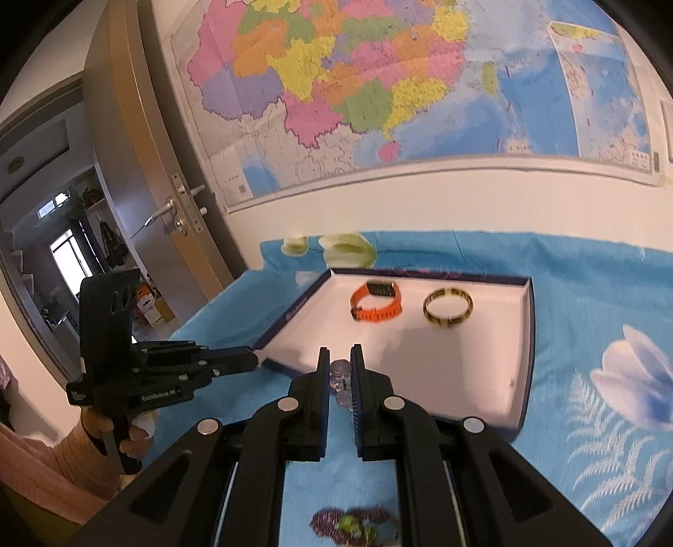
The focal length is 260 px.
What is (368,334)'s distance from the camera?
0.988 ft

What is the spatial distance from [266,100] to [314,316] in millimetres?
407

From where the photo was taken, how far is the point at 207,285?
680 mm

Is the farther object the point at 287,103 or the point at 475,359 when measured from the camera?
the point at 287,103

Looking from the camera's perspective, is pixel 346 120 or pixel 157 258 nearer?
pixel 346 120

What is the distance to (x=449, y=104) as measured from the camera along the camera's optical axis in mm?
243

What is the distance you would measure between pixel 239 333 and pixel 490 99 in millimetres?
491

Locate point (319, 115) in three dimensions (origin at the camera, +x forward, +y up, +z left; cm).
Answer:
(35.0, 28.8, 3.1)

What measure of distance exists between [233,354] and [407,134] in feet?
1.133

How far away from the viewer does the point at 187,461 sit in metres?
0.047

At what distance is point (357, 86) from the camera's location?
0.285 metres

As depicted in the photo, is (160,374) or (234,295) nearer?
(160,374)

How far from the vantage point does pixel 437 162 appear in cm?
30.7

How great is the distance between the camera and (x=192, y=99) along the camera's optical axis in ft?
1.493

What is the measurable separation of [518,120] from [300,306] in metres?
0.393

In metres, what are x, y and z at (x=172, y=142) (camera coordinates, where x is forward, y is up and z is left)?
(0.549, 0.437, 0.486)

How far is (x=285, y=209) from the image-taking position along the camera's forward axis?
0.530 meters
